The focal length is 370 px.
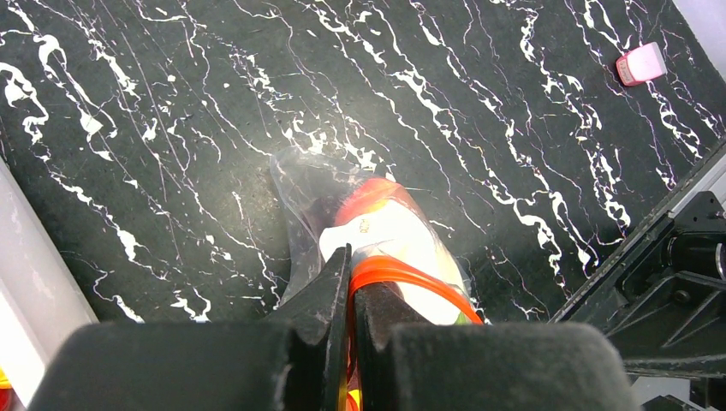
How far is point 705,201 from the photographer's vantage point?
0.484m

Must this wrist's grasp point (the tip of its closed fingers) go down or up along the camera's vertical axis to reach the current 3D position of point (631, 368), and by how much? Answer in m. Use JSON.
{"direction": "down", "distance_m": 0.063}

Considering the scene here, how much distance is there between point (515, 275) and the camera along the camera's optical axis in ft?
1.355

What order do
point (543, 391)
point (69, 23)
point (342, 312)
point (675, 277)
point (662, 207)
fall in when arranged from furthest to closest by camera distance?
point (662, 207) > point (69, 23) > point (675, 277) > point (342, 312) > point (543, 391)

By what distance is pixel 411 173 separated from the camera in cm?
39.1

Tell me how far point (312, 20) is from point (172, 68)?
0.145m

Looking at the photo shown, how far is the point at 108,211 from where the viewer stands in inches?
12.59

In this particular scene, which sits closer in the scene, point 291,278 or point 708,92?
point 291,278

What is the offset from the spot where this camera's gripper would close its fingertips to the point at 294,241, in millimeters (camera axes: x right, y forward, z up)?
(-58, 208, -12)

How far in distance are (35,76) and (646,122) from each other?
2.206 feet

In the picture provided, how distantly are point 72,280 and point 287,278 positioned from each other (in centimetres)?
17.1

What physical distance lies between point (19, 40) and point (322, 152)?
10.79 inches

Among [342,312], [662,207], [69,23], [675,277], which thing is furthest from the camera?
[662,207]

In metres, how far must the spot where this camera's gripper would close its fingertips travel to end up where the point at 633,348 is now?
0.166

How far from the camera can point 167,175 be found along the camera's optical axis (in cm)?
33.3

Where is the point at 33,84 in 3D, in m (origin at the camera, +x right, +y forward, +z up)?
(-0.276, 0.312, 0.107)

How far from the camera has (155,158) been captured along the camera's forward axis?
1.088 ft

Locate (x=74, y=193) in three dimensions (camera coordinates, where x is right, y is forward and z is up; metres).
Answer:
(-0.242, 0.314, 0.014)

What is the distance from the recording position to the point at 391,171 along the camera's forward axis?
0.385m

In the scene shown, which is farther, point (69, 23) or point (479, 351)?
point (69, 23)

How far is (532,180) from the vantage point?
1.399 feet

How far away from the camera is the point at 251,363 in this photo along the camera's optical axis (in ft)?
0.104

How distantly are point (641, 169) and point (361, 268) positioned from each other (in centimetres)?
50.9

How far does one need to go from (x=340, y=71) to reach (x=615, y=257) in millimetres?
395

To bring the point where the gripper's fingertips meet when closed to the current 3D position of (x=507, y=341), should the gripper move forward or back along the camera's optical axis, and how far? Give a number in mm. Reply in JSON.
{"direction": "back", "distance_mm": 116}

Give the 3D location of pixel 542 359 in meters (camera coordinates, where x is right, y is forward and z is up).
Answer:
(0.016, 0.032, -0.013)

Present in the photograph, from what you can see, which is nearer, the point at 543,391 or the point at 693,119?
the point at 543,391
